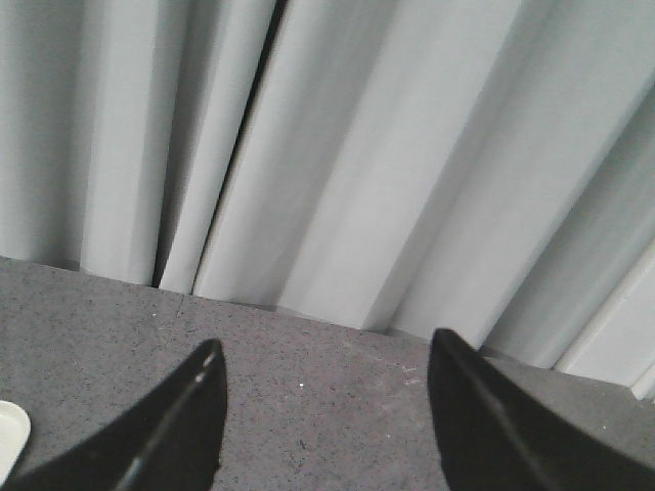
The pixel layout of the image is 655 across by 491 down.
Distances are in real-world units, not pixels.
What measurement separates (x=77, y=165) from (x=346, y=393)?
416 millimetres

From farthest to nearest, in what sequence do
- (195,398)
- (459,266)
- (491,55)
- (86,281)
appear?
(459,266), (86,281), (491,55), (195,398)

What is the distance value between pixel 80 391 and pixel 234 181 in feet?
0.872

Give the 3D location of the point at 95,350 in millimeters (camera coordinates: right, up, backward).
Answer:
(-246, -126, -547)

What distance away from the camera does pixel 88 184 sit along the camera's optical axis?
594mm

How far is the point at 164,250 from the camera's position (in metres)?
0.634

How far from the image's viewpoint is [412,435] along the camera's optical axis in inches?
22.73

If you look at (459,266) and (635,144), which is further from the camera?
(459,266)

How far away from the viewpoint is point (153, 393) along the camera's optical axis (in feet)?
0.287

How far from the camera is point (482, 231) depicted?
0.643 metres

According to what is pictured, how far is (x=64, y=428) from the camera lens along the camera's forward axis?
1.537ft

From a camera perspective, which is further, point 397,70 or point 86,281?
point 86,281

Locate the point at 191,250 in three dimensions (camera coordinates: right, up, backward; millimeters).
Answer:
(-164, -20, -623)

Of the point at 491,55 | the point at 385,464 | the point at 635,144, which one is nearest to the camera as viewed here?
the point at 491,55

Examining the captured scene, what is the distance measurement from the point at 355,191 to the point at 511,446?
54.7 cm

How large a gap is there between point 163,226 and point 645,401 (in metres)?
0.726

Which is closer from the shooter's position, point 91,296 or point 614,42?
point 614,42

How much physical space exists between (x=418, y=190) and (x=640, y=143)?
0.846 feet

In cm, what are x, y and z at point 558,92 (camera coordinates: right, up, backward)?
(25.2, 15.2, -54.9)

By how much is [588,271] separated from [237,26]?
52.4cm

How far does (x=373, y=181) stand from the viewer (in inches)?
23.52

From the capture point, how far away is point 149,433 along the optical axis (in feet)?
0.245

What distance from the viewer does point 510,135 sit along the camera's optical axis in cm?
58.3
